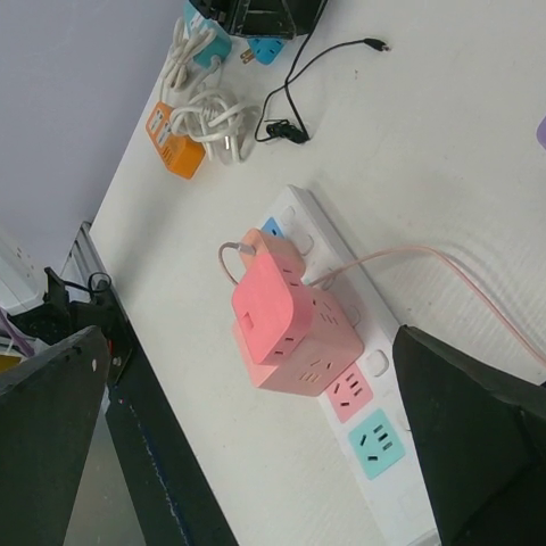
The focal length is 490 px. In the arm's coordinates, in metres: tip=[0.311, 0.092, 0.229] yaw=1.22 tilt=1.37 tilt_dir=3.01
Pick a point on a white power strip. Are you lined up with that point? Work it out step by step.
White power strip: pixel (395, 491)
Going straight down, the gripper lands at: (532, 400)
Error right in the picture ≈ -0.078 m
Error up in the picture ≈ -0.048 m
Picture right, in the arm's axes = (cos(yaw), sin(yaw)) = (cos(1.22), sin(1.22)) = (0.344, 0.939)
Picture up, in the arm's axes = (-sin(yaw), cos(yaw)) = (-0.939, 0.344)
Move = error right · picture right + error up · picture up = -0.078 · (0.344, 0.939) + (-0.048) · (-0.939, 0.344) = (0.018, -0.090) m
Target = tip + move = (0.311, 0.092) + (0.018, -0.090) = (0.329, 0.002) m
Length of the move = √(0.018² + (-0.090)²) = 0.092 m
Lined up (within 0.02 m)? 0.092 ≥ 0.02, so no
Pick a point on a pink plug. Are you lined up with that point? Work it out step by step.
Pink plug: pixel (297, 338)
Going straight down, the gripper lands at: (532, 400)
Error right in the picture ≈ -0.091 m
Error up in the picture ≈ 0.039 m
Picture right, in the arm's axes = (cos(yaw), sin(yaw)) = (cos(1.22), sin(1.22)) = (0.344, 0.939)
Picture up, in the arm's axes = (-sin(yaw), cos(yaw)) = (-0.939, 0.344)
Move = error right · picture right + error up · picture up = -0.091 · (0.344, 0.939) + 0.039 · (-0.939, 0.344) = (-0.068, -0.072) m
Target = tip + move = (0.311, 0.092) + (-0.068, -0.072) = (0.243, 0.020) m
Length of the move = √((-0.068)² + (-0.072)²) = 0.099 m
Lined up (within 0.02 m)? 0.099 ≥ 0.02, so no
